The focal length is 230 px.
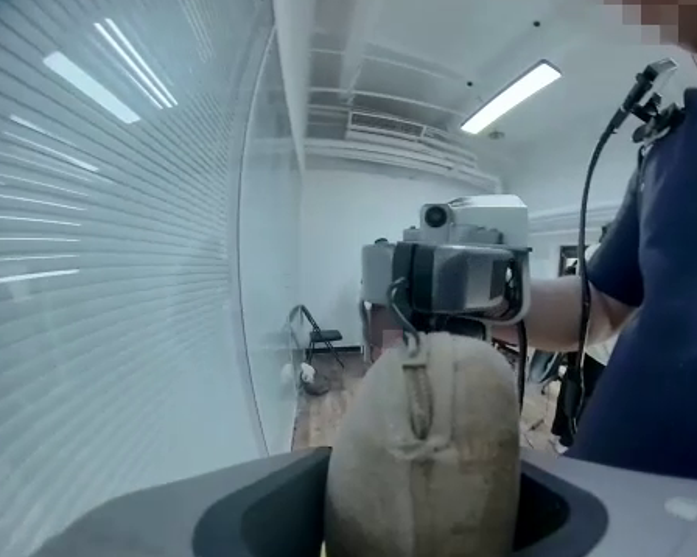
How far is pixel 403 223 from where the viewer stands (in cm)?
354.5

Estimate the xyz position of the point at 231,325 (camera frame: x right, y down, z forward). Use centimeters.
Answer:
(-45.3, 16.6, 86.7)

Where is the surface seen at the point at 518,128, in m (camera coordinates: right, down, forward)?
(2.168, -2.200, 2.525)

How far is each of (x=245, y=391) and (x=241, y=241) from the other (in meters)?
0.630

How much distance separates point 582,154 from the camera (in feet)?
6.483

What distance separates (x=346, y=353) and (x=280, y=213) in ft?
7.312

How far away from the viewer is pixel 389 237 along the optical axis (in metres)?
3.514

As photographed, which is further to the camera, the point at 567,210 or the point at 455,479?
the point at 567,210

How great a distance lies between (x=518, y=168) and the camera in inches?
119.86

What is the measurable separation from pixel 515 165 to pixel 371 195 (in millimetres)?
2368

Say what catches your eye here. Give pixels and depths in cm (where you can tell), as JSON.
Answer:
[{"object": "case", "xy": [422, 498], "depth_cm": 5.4}, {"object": "zipper", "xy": [419, 399]}]

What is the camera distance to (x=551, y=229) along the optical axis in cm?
267.6

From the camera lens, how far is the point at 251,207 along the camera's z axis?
1133mm

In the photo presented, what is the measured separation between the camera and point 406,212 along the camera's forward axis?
3.543 m

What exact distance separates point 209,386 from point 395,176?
3601mm

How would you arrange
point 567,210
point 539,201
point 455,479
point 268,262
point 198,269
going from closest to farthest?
point 455,479
point 198,269
point 268,262
point 567,210
point 539,201

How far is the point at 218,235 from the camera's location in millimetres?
796

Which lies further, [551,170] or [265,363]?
[551,170]
